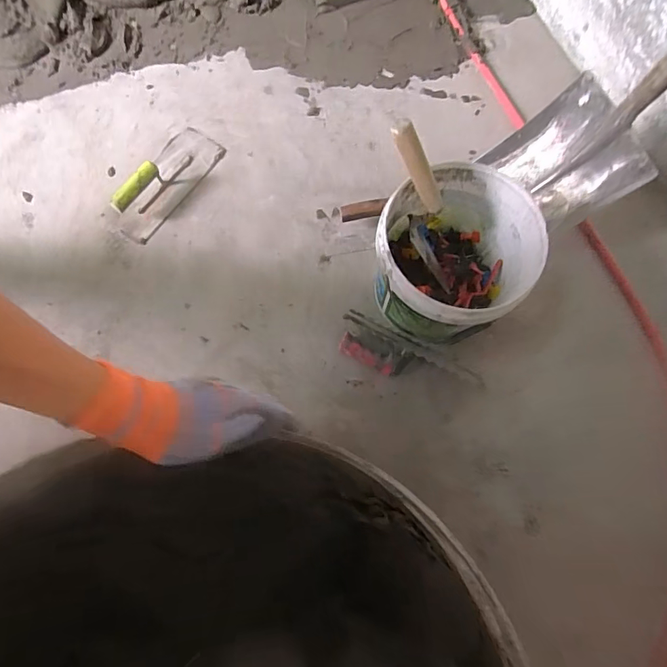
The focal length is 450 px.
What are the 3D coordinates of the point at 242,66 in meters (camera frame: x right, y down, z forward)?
(-0.208, -0.611, 1.022)

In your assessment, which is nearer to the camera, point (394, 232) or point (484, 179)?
point (484, 179)

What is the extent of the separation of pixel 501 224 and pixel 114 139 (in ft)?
2.679

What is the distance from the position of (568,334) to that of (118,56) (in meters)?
1.130

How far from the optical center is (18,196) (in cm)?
92.0

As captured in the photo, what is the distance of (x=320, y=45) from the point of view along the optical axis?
1.033 metres

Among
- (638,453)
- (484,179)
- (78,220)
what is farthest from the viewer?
(78,220)

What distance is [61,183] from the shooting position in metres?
0.928

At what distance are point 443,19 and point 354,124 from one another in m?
0.336

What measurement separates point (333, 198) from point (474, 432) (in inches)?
21.27

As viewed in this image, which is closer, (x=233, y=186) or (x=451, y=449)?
(x=451, y=449)

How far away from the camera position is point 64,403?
0.294m

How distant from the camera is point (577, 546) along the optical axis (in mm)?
728

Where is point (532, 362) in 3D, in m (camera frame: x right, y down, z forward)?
(0.373, 0.054, 0.839)

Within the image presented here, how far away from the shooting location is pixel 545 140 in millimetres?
829

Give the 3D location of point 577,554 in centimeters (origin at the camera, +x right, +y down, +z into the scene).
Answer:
(39.5, 35.8, 72.4)

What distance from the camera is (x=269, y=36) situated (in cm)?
102.9

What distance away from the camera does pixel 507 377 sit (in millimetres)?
837

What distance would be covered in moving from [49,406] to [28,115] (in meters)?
0.957

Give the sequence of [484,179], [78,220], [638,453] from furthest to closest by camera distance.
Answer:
[78,220], [638,453], [484,179]

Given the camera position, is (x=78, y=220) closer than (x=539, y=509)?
No

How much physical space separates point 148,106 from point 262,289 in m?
0.499

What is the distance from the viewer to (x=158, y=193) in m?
0.936
